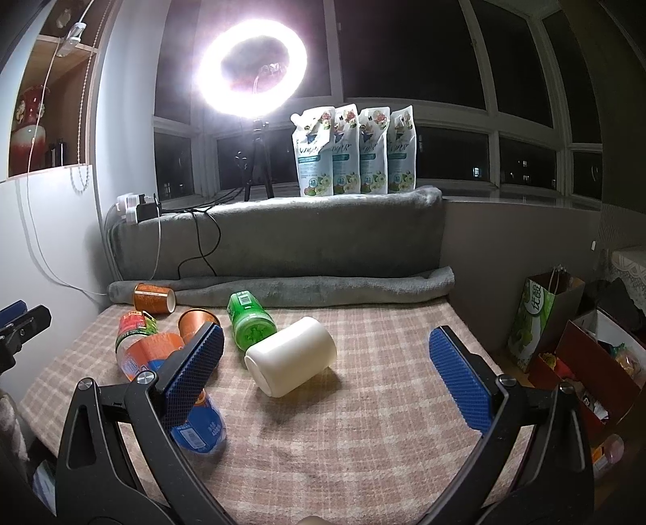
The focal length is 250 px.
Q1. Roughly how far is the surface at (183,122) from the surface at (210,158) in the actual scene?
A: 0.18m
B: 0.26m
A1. B

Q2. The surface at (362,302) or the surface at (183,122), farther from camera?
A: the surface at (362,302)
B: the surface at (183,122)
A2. B

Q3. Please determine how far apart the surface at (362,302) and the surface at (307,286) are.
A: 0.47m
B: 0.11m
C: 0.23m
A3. B

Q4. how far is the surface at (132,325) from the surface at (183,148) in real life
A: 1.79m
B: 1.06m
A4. B

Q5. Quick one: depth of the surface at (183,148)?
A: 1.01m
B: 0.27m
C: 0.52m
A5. A

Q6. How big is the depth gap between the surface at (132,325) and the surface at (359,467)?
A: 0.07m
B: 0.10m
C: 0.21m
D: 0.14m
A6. B

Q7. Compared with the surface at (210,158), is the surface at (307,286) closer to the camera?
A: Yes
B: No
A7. A

